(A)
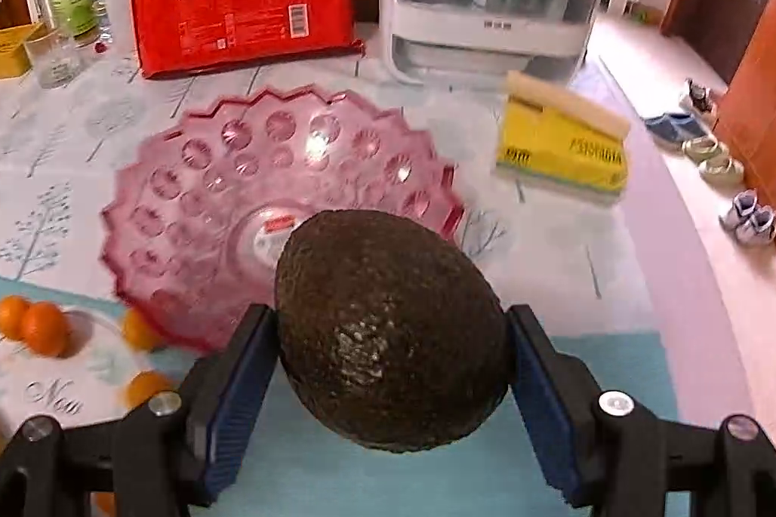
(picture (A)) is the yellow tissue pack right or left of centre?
Right

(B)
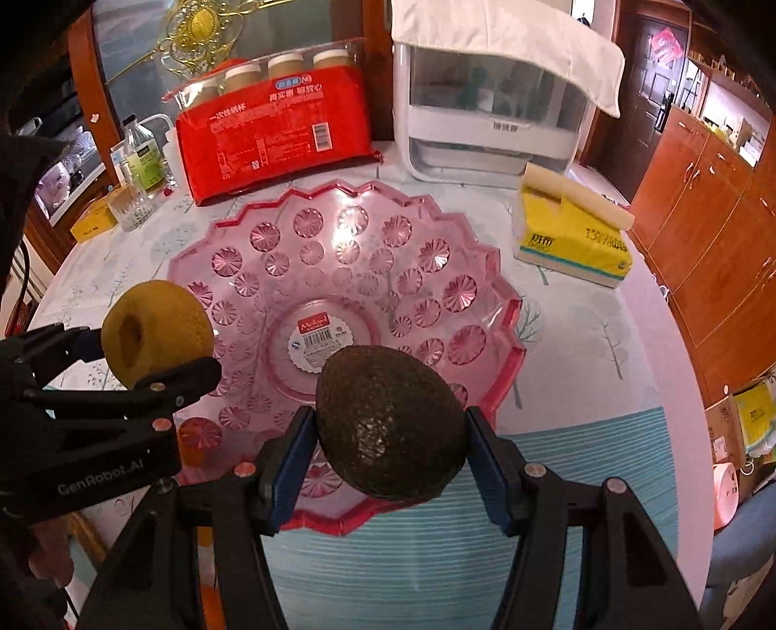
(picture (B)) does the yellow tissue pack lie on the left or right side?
Right

